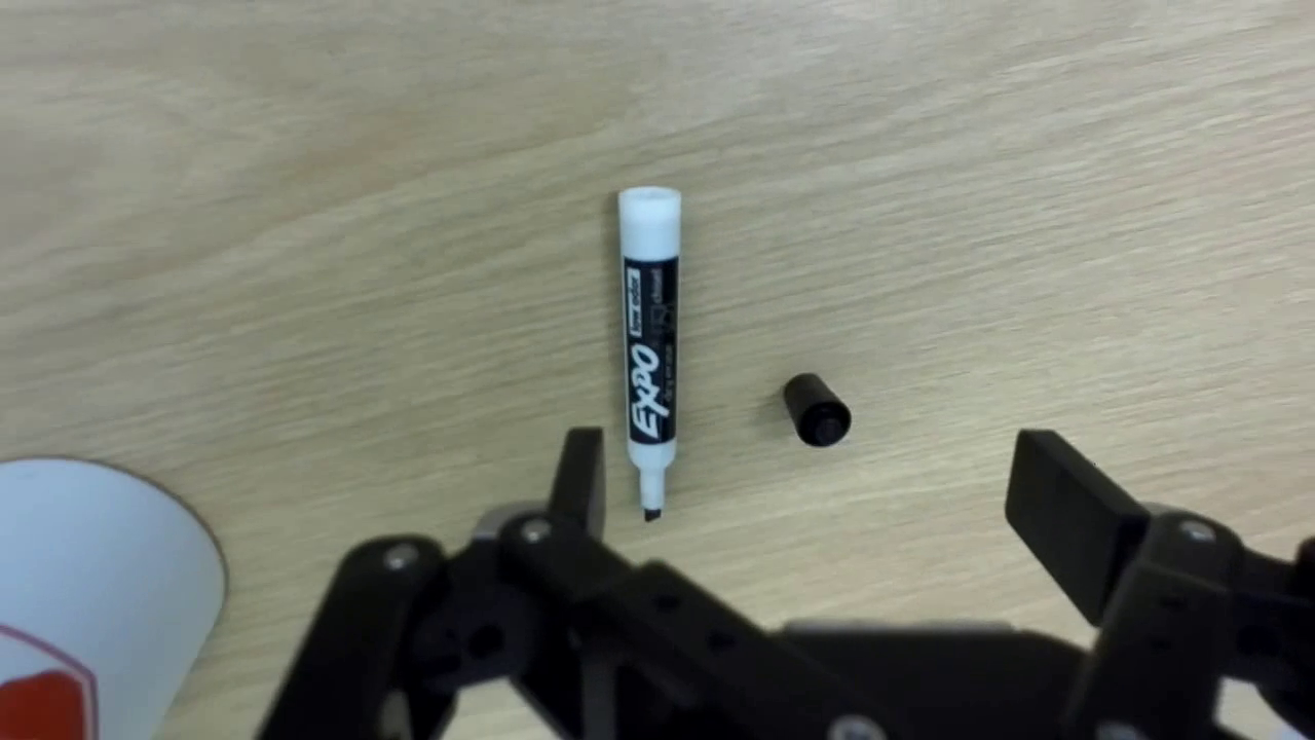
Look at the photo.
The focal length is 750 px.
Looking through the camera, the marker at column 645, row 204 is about 0.211 m away.
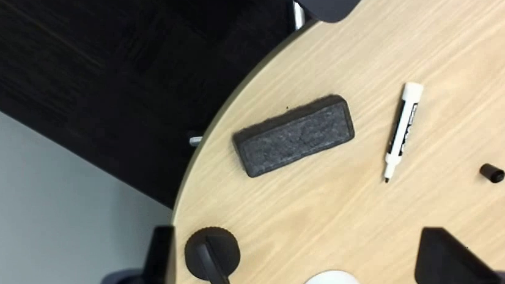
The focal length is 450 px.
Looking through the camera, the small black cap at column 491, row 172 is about 0.537 m away.
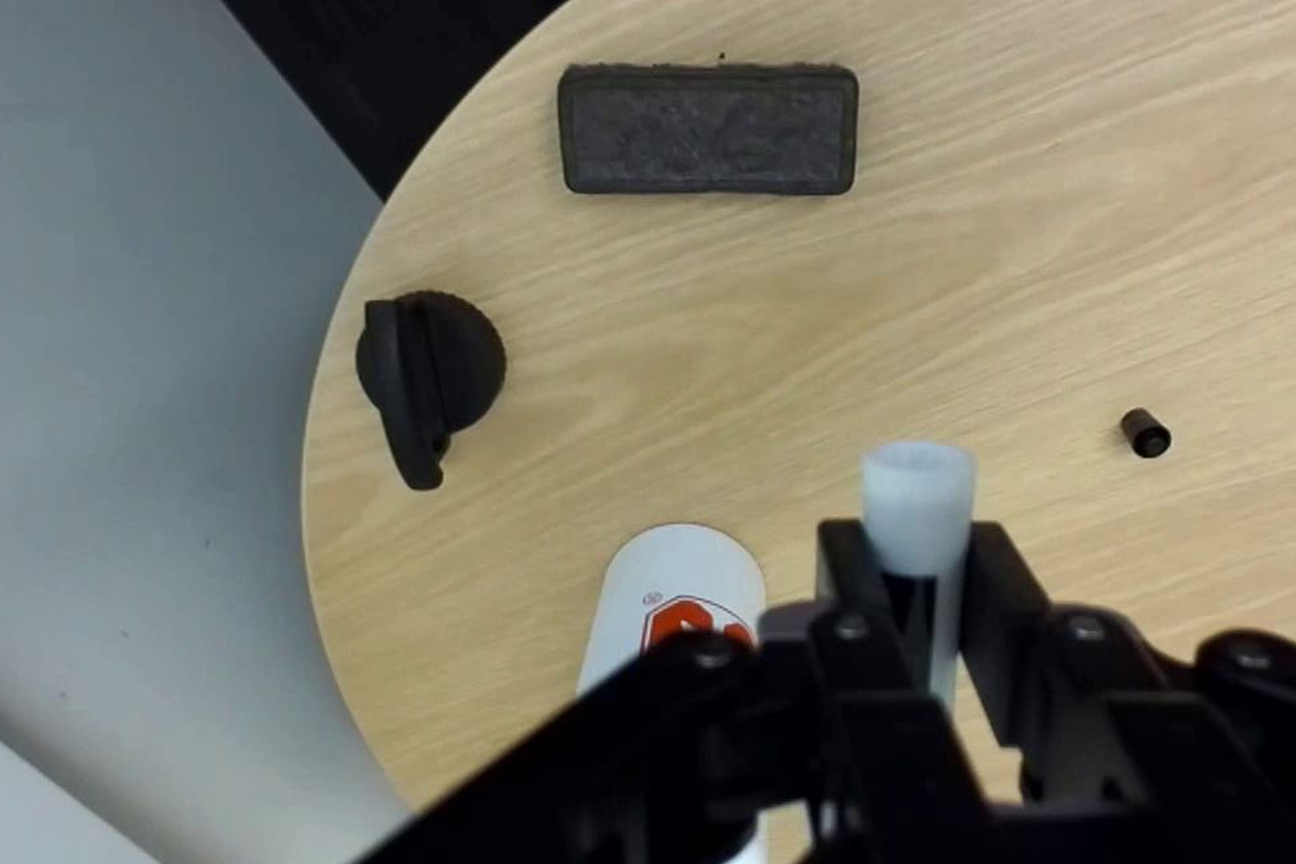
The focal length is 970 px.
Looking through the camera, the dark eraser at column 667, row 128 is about 0.405 m away.
